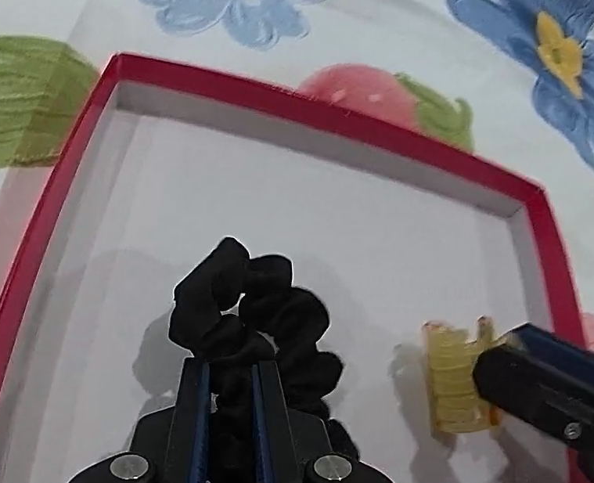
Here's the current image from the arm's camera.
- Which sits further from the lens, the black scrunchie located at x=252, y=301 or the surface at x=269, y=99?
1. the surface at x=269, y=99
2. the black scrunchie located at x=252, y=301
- 1
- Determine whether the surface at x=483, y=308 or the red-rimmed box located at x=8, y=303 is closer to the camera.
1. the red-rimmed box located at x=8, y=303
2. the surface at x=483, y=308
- 1
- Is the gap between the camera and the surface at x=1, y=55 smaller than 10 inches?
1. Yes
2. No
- 1
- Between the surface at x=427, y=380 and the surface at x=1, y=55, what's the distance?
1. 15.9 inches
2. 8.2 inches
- 2
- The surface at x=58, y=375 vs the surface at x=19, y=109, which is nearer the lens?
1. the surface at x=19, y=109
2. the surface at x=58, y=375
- 2
